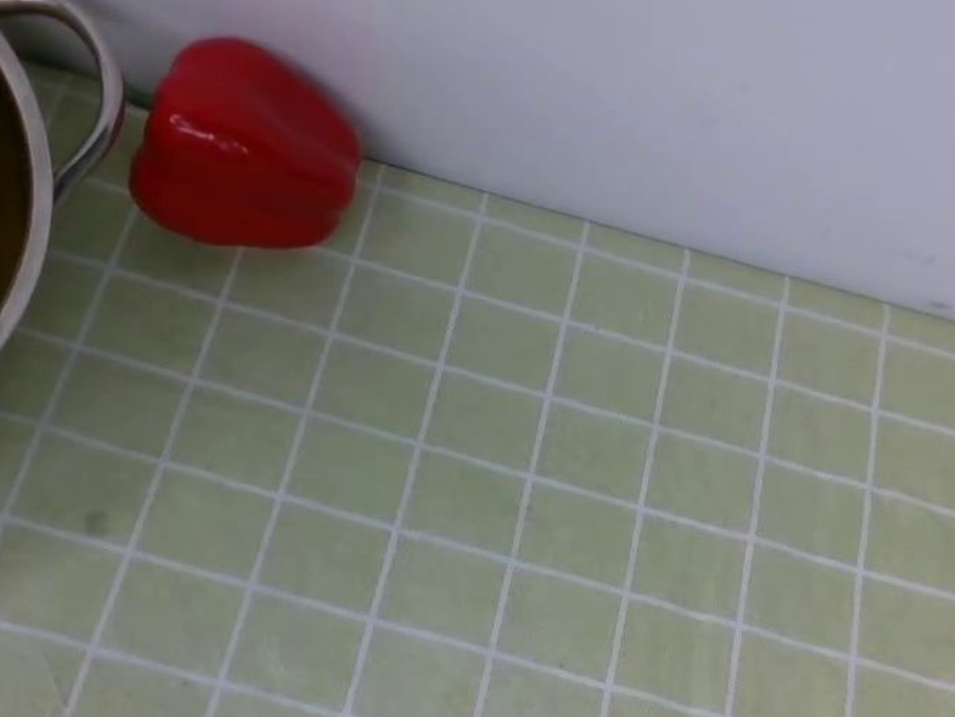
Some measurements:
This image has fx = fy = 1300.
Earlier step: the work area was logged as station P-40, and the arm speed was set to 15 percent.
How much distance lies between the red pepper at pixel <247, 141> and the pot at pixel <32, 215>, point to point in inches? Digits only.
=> 3.6
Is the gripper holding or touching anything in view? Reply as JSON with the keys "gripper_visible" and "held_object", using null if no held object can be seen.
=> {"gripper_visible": false, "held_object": null}
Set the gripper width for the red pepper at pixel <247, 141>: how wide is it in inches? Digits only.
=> 3.4
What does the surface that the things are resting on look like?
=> Pale green with a white grid
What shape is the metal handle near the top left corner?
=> A curved loop
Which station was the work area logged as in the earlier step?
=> The work area was logged as station P-40.
